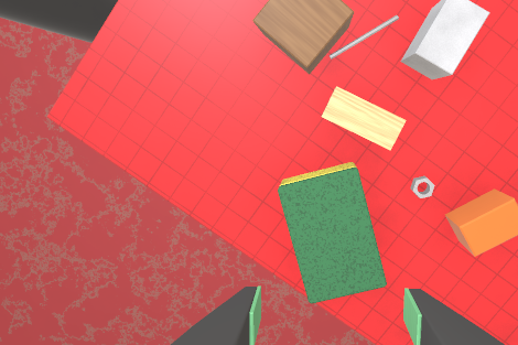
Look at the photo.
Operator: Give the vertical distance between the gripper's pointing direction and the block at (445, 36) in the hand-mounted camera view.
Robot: Up: 13.7 cm.
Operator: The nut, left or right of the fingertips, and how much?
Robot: Right: 8.7 cm.
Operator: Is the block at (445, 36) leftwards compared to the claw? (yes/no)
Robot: No.
